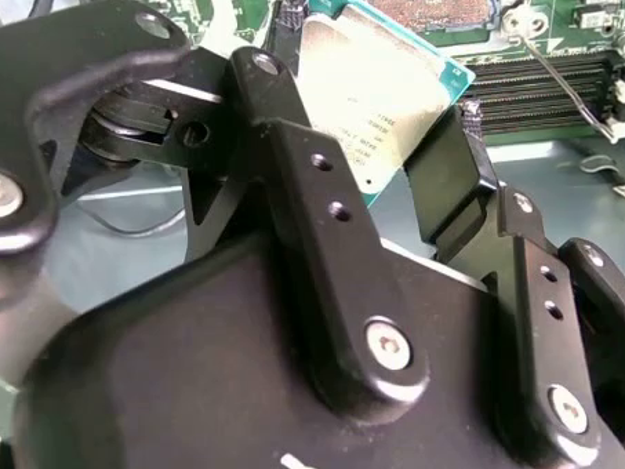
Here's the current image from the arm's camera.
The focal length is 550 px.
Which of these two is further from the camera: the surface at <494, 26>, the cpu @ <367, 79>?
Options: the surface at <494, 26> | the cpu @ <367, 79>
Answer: the surface at <494, 26>
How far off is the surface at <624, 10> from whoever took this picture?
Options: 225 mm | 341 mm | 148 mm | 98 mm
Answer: 225 mm
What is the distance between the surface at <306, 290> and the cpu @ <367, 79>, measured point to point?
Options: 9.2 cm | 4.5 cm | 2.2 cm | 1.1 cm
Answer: 9.2 cm
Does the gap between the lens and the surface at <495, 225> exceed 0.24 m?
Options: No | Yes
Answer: No
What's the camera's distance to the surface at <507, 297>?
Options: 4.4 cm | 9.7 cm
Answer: 9.7 cm
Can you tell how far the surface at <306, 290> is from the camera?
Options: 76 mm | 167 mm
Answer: 76 mm
